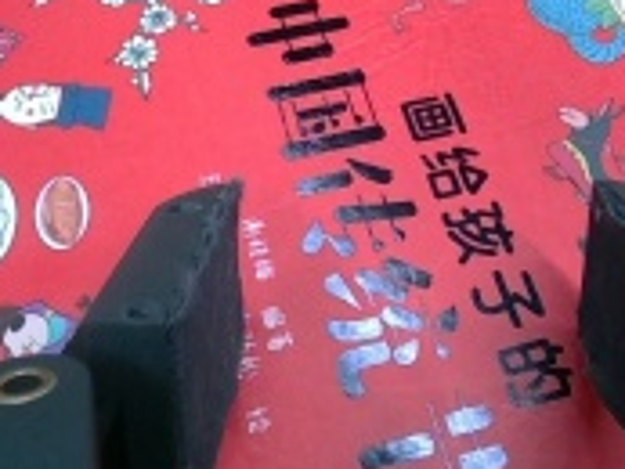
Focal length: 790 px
### For the spot at (84,398) and the spot at (435,149), whose distance to the camera is larger?
The spot at (435,149).

### How far away does the spot at (341,355) sit from the point where this was shot? Use centimetres.
10.8 cm.

### Report the depth value at the spot at (587,459). Use centimetres.
9.9 cm.

### does the spot at (19,348) exceed 25 cm in distance from the camera
No.

### What's the z-distance of the spot at (261,95) from the camera? Use centimetres.
13.2 cm.

### What's the range from the camera to the spot at (189,322)? Use centimetres.
7.2 cm.

